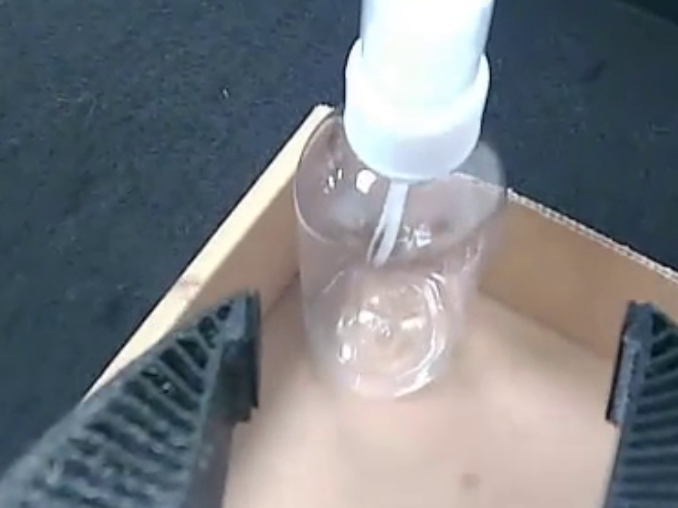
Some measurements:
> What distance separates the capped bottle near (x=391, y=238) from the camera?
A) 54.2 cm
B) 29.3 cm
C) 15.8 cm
C
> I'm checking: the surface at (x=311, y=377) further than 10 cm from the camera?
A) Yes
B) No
A
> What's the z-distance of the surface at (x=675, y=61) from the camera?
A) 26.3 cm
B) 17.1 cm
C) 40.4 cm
A
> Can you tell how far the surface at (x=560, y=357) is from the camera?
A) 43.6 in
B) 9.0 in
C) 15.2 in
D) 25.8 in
B
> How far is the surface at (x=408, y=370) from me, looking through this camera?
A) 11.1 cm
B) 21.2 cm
B
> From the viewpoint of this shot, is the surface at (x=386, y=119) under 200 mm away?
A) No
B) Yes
B
